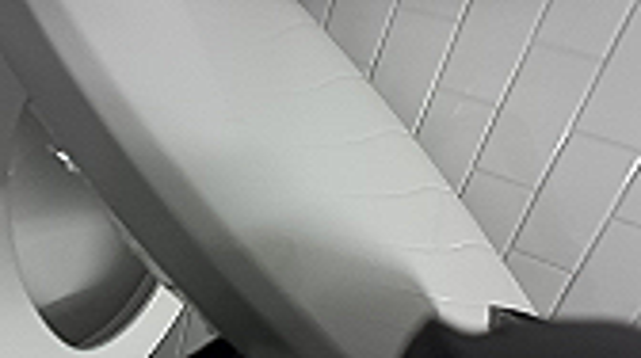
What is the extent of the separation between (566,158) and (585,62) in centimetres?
9.6

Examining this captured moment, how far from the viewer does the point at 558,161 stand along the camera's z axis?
0.365 metres

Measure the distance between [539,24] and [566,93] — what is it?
7.5 cm

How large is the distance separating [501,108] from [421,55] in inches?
4.16

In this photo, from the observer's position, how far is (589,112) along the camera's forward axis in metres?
0.347

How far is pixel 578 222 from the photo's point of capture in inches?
14.66

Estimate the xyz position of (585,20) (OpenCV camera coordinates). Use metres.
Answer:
(0.262, -0.164, 0.330)

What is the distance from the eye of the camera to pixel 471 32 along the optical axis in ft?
1.176

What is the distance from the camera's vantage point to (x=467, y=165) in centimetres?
40.0

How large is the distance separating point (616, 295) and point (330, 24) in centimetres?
44.3

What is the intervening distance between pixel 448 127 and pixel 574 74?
0.421ft

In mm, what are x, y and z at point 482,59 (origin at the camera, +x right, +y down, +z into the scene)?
(178, -139, 364)

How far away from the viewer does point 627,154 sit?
34.6 cm

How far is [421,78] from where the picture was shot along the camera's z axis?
390 mm

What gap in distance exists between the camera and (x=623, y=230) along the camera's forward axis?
1.185 feet

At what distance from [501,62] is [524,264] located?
0.760 ft

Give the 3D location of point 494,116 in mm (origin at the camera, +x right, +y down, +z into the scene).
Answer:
(198, -81, 379)

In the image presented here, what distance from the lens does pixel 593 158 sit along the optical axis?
355mm
